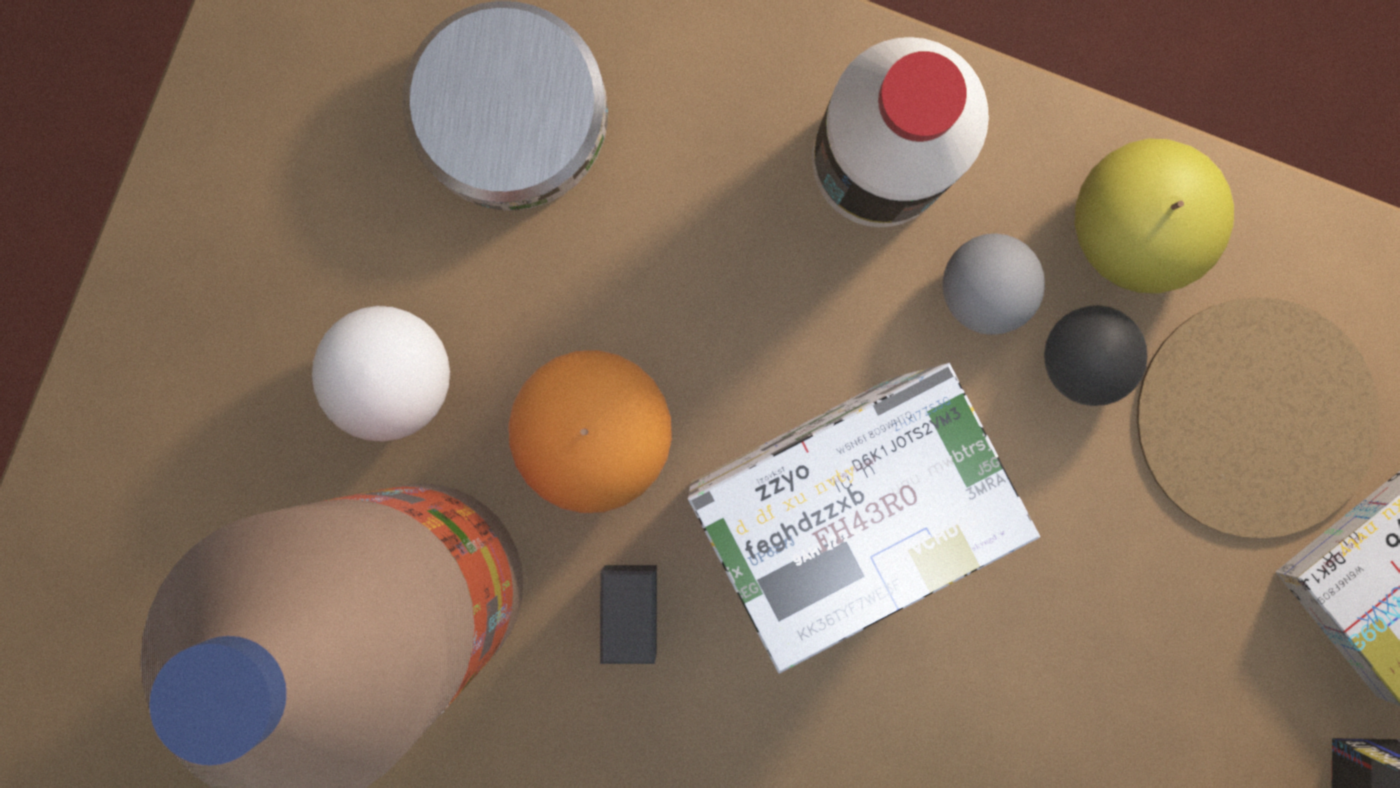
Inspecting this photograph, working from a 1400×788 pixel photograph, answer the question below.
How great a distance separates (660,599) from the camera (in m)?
0.719

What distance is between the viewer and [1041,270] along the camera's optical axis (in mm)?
691

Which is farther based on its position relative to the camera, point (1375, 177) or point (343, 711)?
point (1375, 177)

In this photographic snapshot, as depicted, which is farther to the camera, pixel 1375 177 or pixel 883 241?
pixel 1375 177

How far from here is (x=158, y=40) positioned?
5.281 feet

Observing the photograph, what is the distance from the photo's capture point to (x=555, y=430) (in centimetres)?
65.9

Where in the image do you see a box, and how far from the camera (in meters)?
(860, 513), 0.547 meters

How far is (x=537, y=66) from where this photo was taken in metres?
0.688

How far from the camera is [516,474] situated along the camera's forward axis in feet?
2.362

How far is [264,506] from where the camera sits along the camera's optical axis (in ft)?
2.361

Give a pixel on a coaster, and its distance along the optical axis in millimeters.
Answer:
[1258, 417], 716 millimeters

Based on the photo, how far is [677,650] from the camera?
0.718m

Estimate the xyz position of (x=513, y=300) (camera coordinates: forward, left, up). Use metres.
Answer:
(0.721, 0.082, 0.041)

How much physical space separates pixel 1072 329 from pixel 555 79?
239 mm

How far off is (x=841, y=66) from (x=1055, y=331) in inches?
5.88

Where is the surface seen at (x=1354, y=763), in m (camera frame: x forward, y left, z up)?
(0.692, -0.275, -0.155)

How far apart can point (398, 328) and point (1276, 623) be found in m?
0.398

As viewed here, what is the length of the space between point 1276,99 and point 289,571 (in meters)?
1.375

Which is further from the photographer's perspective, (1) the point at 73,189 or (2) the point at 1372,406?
(1) the point at 73,189
